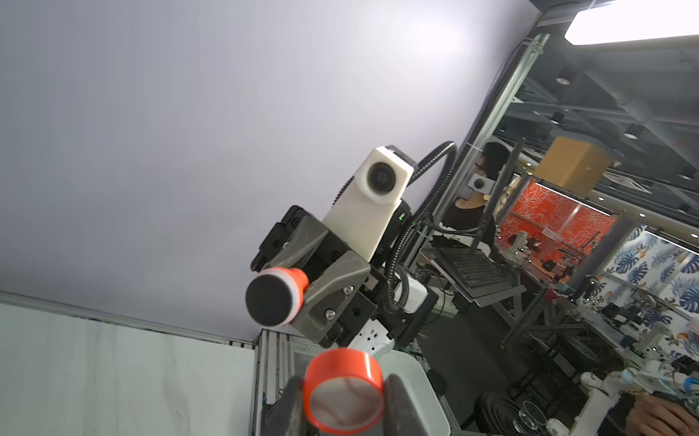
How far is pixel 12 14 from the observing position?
46.8 centimetres

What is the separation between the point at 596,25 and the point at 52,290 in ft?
3.83

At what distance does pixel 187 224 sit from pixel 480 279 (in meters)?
0.73

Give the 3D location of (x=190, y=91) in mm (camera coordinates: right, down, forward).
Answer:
(-301, -224, 559)

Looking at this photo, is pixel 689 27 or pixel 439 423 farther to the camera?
pixel 439 423

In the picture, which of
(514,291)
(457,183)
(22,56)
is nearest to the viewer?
(22,56)

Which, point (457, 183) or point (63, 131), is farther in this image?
point (457, 183)

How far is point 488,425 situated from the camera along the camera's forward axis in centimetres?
112.4

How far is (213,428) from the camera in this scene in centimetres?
55.0

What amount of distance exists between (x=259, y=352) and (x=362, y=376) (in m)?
0.77

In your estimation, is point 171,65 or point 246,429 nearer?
point 171,65

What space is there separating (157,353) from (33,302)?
11.00 inches

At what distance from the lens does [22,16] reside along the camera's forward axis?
1.547ft

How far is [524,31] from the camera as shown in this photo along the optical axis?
642mm

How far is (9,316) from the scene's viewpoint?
21.79 inches

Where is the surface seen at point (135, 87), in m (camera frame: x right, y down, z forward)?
(-0.391, -0.223, 0.539)

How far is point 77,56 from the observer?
1.653 ft

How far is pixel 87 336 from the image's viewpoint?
588 mm

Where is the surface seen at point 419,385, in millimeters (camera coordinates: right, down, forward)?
(204, 463, 853)

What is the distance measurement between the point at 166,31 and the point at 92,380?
1.986 ft

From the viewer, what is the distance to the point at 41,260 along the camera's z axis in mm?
615

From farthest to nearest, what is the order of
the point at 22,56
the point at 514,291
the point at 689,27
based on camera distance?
the point at 514,291 → the point at 22,56 → the point at 689,27

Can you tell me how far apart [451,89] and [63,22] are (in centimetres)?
72.0
